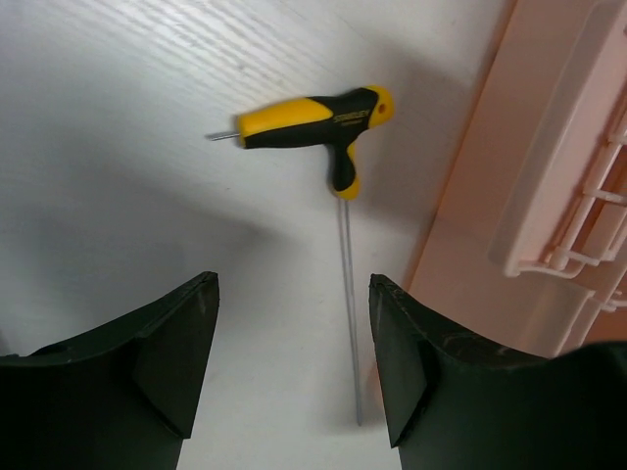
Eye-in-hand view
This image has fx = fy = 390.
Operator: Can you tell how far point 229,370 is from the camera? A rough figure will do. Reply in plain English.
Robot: Maybe 9 in.
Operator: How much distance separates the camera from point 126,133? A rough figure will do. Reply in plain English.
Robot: It's about 6 in away.
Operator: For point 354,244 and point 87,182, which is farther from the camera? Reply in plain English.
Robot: point 354,244
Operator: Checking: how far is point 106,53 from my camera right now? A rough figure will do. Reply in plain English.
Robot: It's about 6 in away.
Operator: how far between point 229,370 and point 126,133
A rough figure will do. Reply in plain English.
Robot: Somewhere around 6 in.
